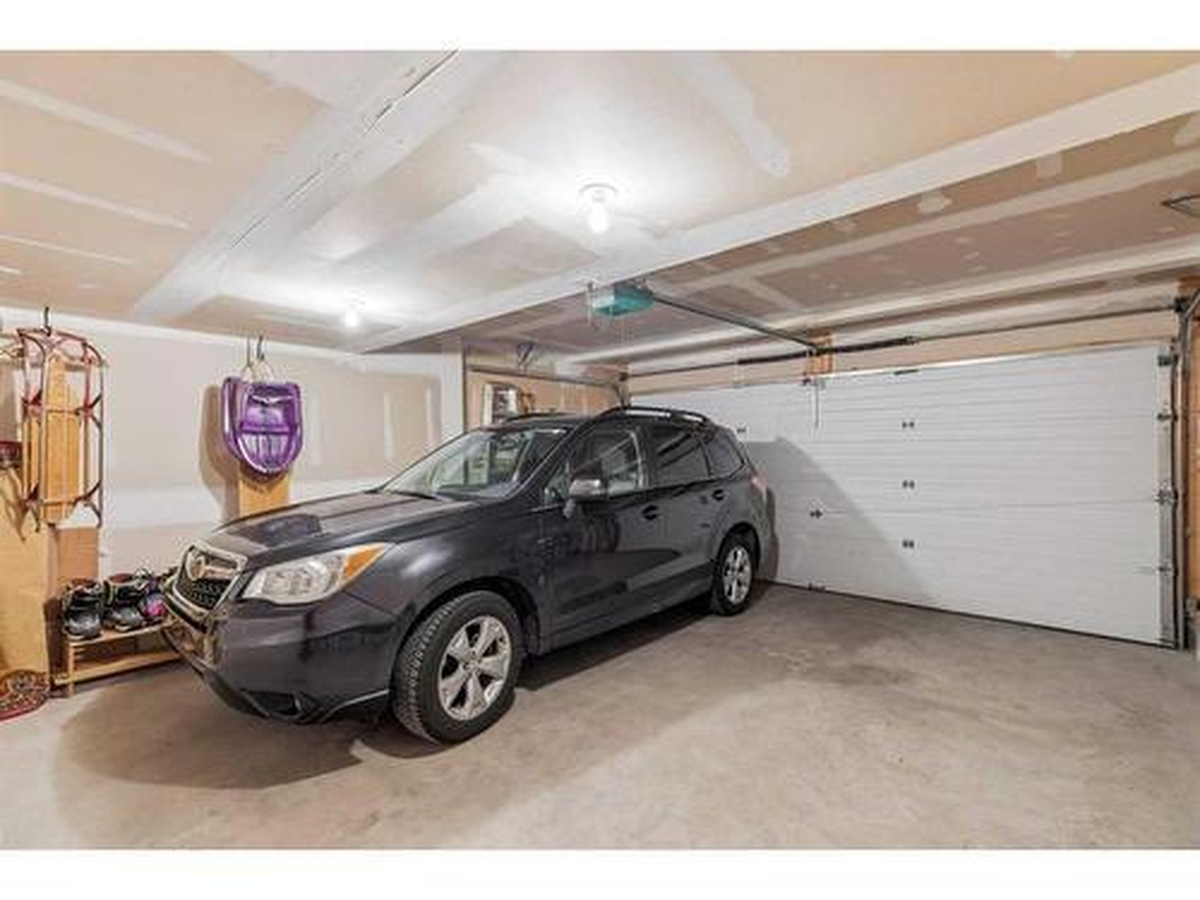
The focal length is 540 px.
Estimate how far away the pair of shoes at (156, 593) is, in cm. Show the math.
Edges: (167, 569), (155, 624)
Real size ≈ 36.0 cm
Size in the image = √((167 - 155)² + (624 - 569)²) = 56 px
Depth = focal length · real size / size in the image = 540 · 36.0 / 56 = 347.1 cm
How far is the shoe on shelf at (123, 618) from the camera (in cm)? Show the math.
Edges: (104, 622), (145, 618)
Real size ≈ 26.0 cm
Size in the image = √((145 - 104)² + (622 - 618)²) = 41 px
Depth = focal length · real size / size in the image = 540 · 26.0 / 41 = 342.4 cm
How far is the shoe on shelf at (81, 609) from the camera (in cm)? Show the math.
Edges: (84, 579), (84, 640)
Real size ≈ 36.2 cm
Size in the image = 640 - 579 = 61 px
Depth = focal length · real size / size in the image = 540 · 36.2 / 61 = 320.5 cm
